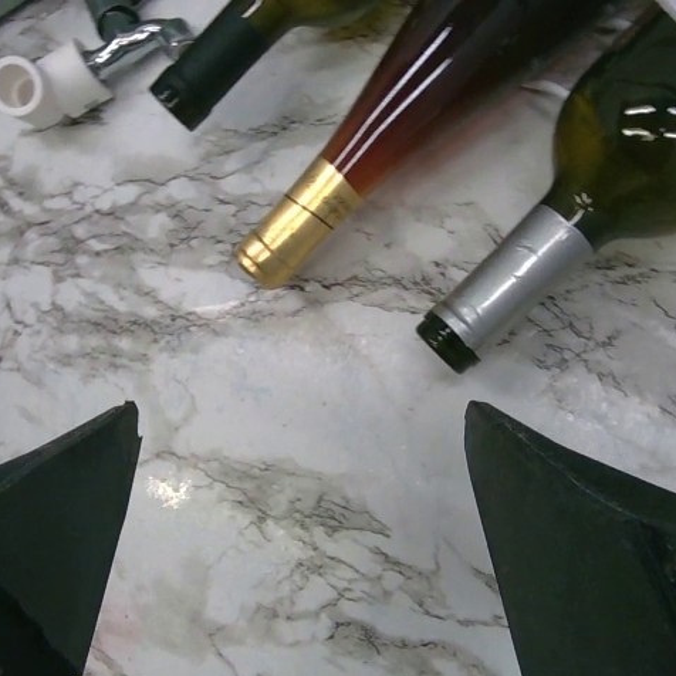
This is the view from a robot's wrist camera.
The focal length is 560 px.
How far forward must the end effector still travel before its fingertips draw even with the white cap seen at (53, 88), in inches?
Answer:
9.7 in.
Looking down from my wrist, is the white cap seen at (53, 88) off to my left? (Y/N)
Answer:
Y.
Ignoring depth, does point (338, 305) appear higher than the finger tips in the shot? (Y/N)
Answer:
Y.
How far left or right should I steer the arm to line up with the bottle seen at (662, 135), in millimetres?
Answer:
Right 122 mm.
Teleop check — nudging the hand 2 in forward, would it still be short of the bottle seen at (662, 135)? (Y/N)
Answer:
Y.
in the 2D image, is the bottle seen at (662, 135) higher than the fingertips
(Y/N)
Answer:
Y.
